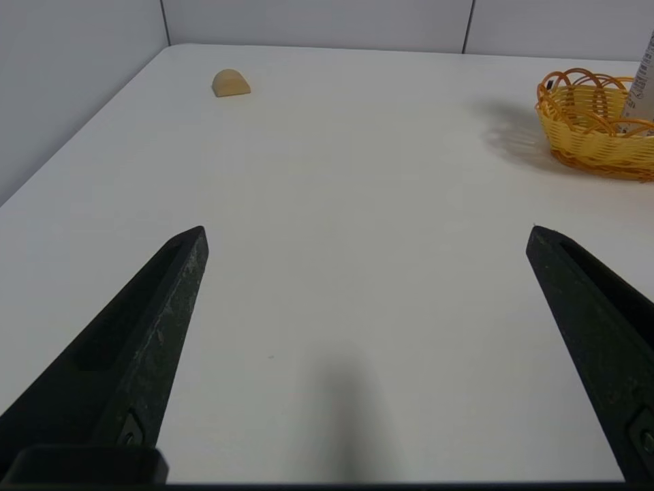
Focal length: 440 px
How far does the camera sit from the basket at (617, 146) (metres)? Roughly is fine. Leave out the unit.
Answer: 0.33
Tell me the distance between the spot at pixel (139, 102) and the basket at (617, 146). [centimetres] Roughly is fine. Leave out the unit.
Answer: 43
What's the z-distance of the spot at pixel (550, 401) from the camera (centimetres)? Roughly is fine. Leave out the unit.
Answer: 20
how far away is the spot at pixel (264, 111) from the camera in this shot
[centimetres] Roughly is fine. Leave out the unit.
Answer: 44
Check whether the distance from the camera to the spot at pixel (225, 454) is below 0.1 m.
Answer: no
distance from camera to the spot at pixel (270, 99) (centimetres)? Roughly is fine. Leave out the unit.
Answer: 46
